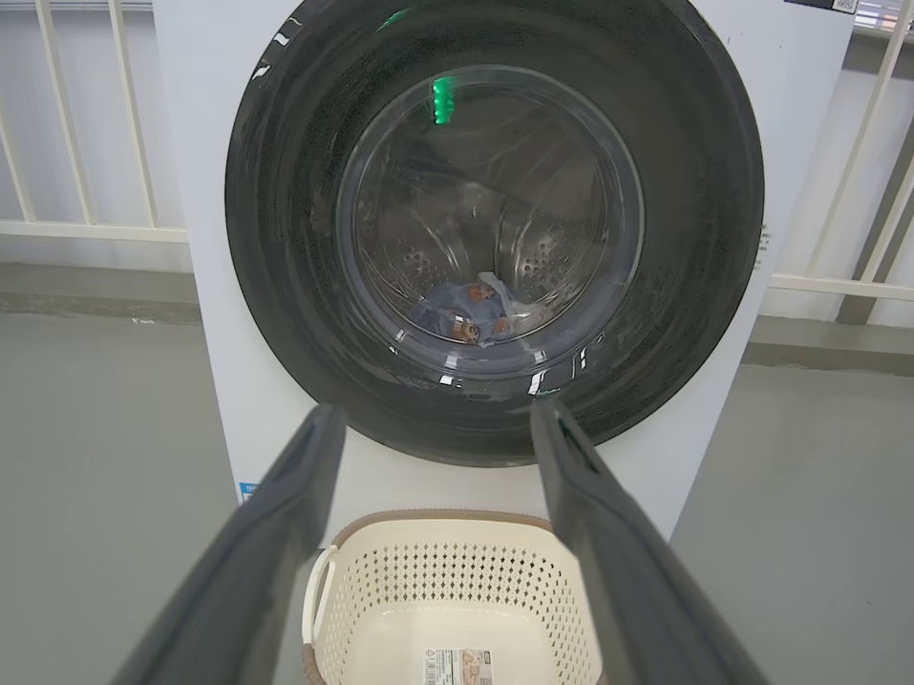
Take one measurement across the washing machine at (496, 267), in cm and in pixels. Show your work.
Actual size ≈ 57.1 cm
Edges: (194, 267), (772, 267)
Size in the image = 772 − 194 = 578 px
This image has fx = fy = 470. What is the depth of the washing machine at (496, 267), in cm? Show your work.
Distance = focal length × actual size ÷ size in the image = 470 × 57.1 ÷ 578 = 46.4 cm
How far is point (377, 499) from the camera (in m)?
0.586
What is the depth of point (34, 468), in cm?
74.4
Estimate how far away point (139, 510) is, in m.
0.692
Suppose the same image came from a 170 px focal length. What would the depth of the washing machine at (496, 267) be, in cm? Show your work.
Distance = focal length × actual size ÷ size in the image = 170 × 57.1 ÷ 578 = 16.8 cm
